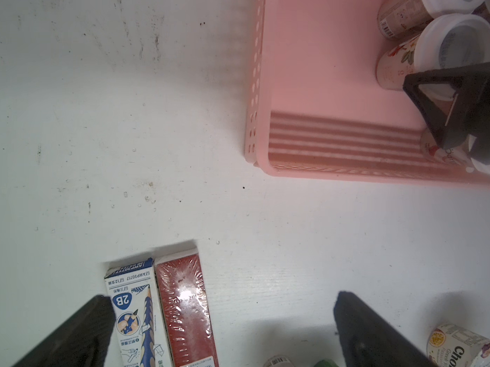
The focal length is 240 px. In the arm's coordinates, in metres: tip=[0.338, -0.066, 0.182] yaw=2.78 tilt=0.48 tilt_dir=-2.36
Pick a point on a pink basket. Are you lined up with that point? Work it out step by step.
Pink basket: pixel (328, 127)
Where the gripper would land: (193, 214)
Error right in the picture ≈ 0.167 m
Error up in the picture ≈ 0.094 m
Picture right, in the arm's axes = (cos(yaw), sin(yaw)) = (cos(2.78), sin(2.78)) = (-0.935, 0.354)
Picture up, in the arm's axes = (-sin(yaw), cos(yaw)) = (-0.354, -0.935)
Move = error right * picture right + error up * picture up = 0.167 * (-0.935, 0.354) + 0.094 * (-0.354, -0.935) = (-0.189, -0.029) m
Goal = tip + move = (0.338, -0.066) + (-0.189, -0.029) = (0.149, -0.095) m
Distance to move = sqrt((-0.189)^2 + (-0.029)^2) = 0.191 m
Lined up (within 0.02 m)? 0.191 >= 0.02, so no
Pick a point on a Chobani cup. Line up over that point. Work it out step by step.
Chobani cup: pixel (478, 360)
Where the gripper would land: (193, 214)
Error right in the picture ≈ 0.346 m
Error up in the picture ≈ -0.177 m
Picture right, in the arm's axes = (cos(yaw), sin(yaw)) = (cos(2.78), sin(2.78)) = (-0.935, 0.354)
Picture up, in the arm's axes = (-sin(yaw), cos(yaw)) = (-0.354, -0.935)
Move = error right * picture right + error up * picture up = 0.346 * (-0.935, 0.354) + (-0.177) * (-0.354, -0.935) = (-0.261, 0.288) m
Goal = tip + move = (0.338, -0.066) + (-0.261, 0.288) = (0.077, 0.222) m
Distance to move = sqrt((-0.261)^2 + 0.288^2) = 0.389 m
Lined up already (within 0.02 m)? 0.389 >= 0.02, so no
